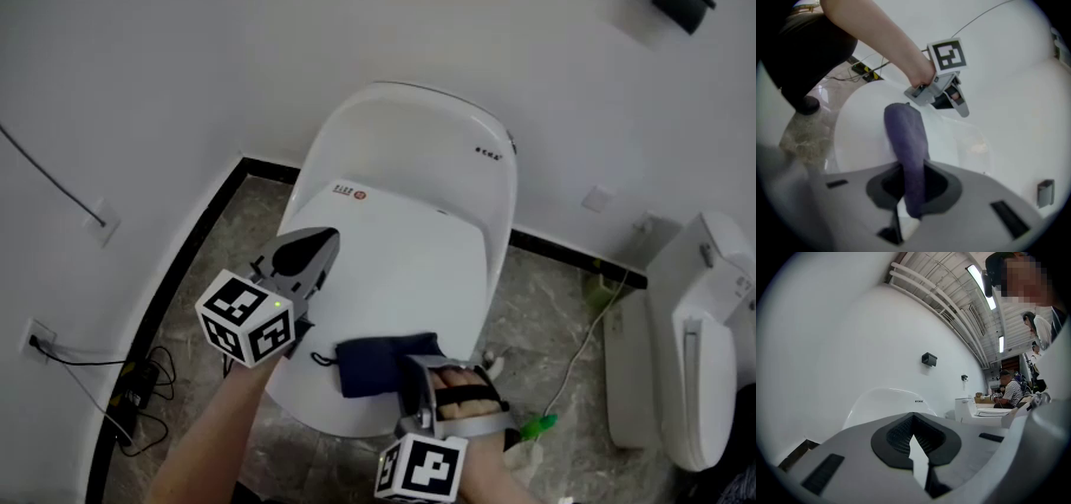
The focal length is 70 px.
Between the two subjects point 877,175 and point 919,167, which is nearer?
point 877,175

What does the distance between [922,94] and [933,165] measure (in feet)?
0.502

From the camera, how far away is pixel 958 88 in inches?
5.42

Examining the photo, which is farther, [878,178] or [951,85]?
[951,85]

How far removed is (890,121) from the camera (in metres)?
0.102

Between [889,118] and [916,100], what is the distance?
108mm

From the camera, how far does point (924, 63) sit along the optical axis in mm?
119

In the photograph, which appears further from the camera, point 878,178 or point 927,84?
point 927,84

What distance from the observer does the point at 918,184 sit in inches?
3.32

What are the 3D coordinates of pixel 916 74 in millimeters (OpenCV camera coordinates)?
(6, -107, 138)

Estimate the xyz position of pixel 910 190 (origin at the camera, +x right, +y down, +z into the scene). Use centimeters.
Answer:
(-0.6, 9.1, 8.3)

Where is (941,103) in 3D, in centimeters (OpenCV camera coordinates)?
(8.7, -6.9, 22.0)

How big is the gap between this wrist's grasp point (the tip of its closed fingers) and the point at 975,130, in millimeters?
475

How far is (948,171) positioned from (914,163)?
4.3 cm

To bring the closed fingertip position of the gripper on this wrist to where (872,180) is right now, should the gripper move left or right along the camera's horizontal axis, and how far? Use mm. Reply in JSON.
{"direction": "left", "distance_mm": 29}

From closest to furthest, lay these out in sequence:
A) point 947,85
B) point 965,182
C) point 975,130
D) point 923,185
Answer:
point 965,182, point 923,185, point 947,85, point 975,130

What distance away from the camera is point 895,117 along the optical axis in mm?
102

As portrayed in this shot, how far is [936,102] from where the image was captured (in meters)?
0.222

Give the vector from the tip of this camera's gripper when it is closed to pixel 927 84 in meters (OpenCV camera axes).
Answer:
(0.038, -0.143, 0.045)

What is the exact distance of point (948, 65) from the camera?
10.7cm

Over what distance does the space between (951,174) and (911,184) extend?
5.6 centimetres

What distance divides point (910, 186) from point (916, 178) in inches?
0.61

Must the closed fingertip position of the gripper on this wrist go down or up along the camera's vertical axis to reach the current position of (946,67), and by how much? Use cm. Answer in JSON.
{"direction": "up", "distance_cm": 15.8}

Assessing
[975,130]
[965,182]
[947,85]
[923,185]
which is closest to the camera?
[965,182]

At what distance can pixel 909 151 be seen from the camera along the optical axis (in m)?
0.095

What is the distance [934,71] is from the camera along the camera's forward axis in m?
0.128
